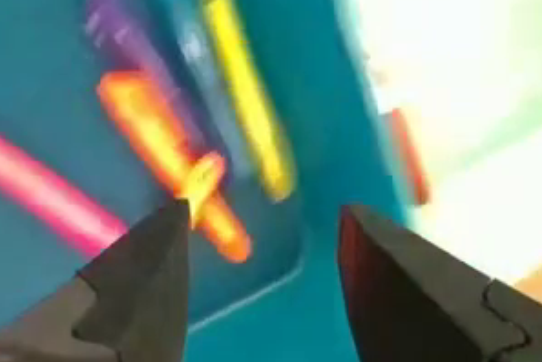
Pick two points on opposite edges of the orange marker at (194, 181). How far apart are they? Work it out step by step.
True span ≈ 8.8 cm
Opposite edges: (109, 74), (250, 251)
Span in the image = √((250 - 109)² + (251 - 74)²) = 226 px
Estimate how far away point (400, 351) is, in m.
0.080
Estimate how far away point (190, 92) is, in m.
0.218
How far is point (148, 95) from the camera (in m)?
0.209
